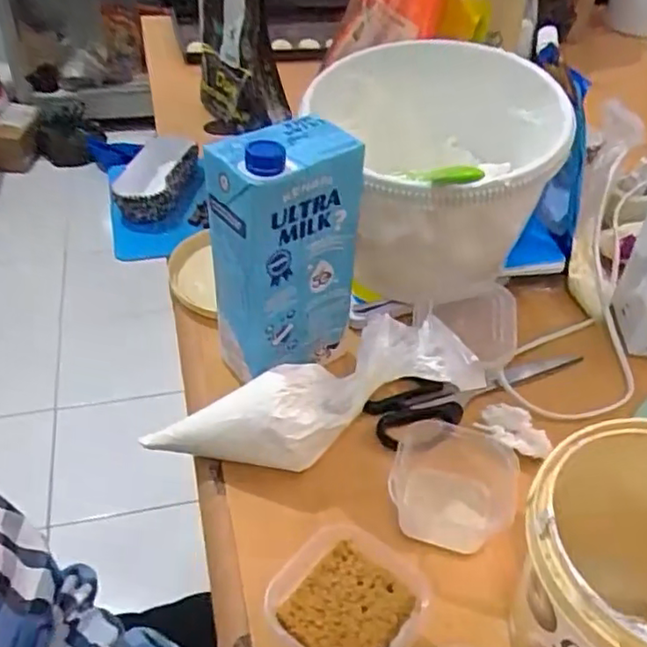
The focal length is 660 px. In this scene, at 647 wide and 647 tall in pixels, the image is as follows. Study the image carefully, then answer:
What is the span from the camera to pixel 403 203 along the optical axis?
0.46 m

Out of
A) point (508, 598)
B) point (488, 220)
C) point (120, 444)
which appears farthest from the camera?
point (120, 444)

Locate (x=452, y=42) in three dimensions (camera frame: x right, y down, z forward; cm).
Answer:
(11.2, -24.5, 57.3)

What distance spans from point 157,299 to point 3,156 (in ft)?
2.69

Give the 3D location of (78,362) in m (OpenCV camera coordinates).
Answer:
(-0.760, 0.121, 2.039)

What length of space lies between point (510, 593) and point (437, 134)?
1.369ft

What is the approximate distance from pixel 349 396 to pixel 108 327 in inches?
67.05

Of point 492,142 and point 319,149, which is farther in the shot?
point 492,142

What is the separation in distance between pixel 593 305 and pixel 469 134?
0.654 ft

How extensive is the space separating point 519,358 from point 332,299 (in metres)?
0.18

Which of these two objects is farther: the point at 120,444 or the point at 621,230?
the point at 120,444

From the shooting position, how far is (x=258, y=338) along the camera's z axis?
0.49 meters

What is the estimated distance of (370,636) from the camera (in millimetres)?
354

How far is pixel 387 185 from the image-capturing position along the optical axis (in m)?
0.46

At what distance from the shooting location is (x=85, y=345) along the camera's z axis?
2.03m

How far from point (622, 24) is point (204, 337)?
1.39 metres

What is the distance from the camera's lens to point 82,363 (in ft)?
6.68

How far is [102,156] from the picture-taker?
2276 millimetres

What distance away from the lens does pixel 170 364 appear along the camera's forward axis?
2.02 meters

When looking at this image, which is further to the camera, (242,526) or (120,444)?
(120,444)

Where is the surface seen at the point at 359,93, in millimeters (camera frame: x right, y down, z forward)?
(33, -213, 607)

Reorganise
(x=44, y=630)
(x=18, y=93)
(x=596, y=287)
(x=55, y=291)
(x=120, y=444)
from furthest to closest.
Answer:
(x=18, y=93) → (x=55, y=291) → (x=120, y=444) → (x=596, y=287) → (x=44, y=630)

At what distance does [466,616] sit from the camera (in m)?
0.40
